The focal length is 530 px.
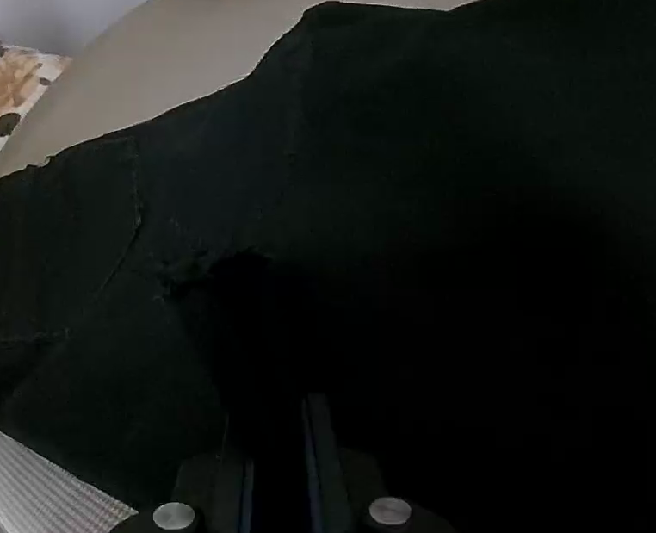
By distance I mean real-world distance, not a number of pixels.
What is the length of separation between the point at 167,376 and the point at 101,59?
21.55 inches

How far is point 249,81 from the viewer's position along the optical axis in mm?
235

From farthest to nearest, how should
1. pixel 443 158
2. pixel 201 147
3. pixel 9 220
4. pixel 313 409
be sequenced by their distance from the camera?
pixel 9 220 > pixel 201 147 > pixel 443 158 > pixel 313 409

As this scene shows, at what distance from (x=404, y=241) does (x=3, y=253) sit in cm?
26.8

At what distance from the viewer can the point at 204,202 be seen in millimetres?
207

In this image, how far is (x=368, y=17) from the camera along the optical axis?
20.9 centimetres

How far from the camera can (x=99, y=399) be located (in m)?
0.188

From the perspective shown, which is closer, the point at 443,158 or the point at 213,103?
the point at 443,158

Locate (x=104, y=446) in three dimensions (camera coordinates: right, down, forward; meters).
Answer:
(-0.081, 0.067, 0.175)

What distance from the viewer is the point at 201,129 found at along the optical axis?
235mm

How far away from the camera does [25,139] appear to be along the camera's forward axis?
56.8 centimetres

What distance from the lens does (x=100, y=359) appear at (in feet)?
0.649

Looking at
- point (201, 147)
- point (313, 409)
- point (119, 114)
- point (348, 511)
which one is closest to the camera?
point (348, 511)

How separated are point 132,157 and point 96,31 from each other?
843mm

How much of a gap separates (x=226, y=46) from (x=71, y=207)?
0.174 m

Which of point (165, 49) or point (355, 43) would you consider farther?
point (165, 49)

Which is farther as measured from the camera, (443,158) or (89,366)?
(89,366)

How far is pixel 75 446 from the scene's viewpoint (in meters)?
0.184

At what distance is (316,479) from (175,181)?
0.170m

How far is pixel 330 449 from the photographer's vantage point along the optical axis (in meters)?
0.094

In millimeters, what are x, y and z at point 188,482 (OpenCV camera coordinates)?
(-24, 39, 87)

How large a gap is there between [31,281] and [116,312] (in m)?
0.092

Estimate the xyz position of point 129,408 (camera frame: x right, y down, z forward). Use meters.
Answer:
(-0.071, 0.052, 0.177)
